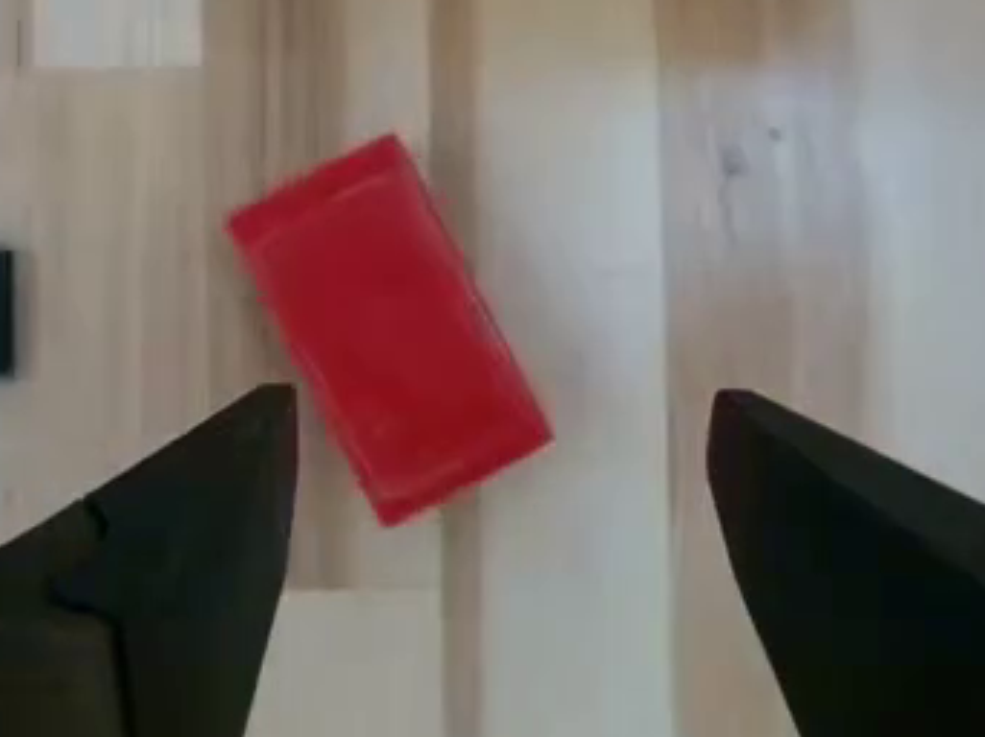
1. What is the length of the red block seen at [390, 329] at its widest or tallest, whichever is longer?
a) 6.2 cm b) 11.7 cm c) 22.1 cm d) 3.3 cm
a) 6.2 cm
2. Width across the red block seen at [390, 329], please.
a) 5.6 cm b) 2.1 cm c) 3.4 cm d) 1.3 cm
c) 3.4 cm
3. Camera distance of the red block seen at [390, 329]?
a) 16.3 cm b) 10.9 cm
a) 16.3 cm
